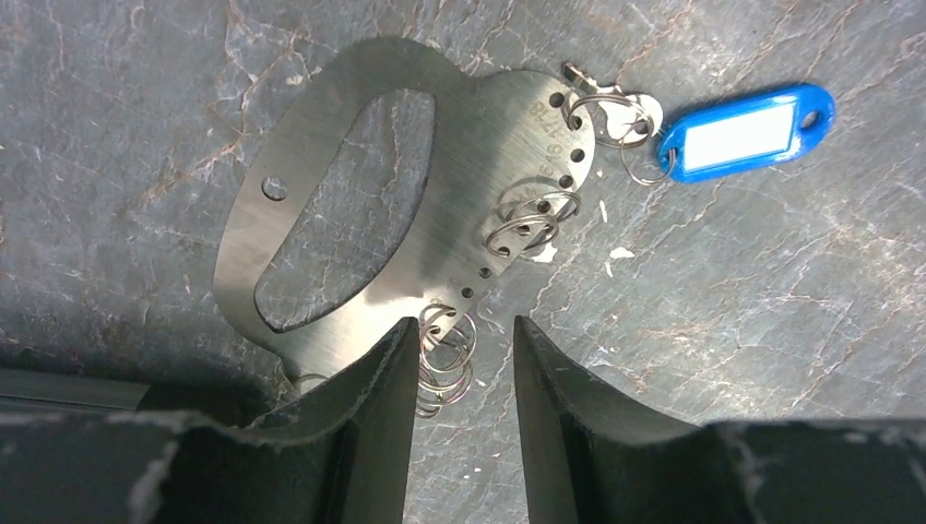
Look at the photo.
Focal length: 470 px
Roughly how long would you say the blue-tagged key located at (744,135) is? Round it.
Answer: Around 0.05m
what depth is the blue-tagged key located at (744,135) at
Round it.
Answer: Around 0.13m
